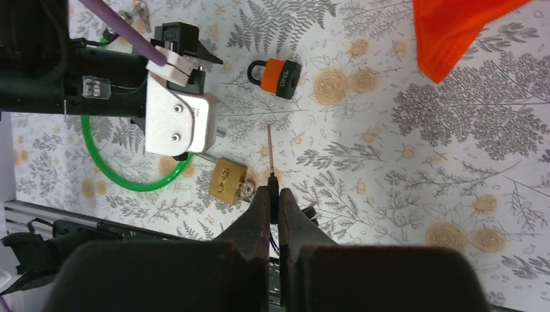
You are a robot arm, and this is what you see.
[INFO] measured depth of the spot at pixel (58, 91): 203 millimeters.
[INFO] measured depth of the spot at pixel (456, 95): 298 millimeters.
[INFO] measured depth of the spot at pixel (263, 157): 394 millimeters.
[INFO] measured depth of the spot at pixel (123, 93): 231 millimeters.
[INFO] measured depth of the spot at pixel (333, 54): 345 millimeters.
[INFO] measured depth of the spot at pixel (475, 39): 287 millimeters.
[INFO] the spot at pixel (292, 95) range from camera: 363 millimeters.
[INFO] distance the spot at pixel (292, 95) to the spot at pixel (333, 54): 71 millimeters.
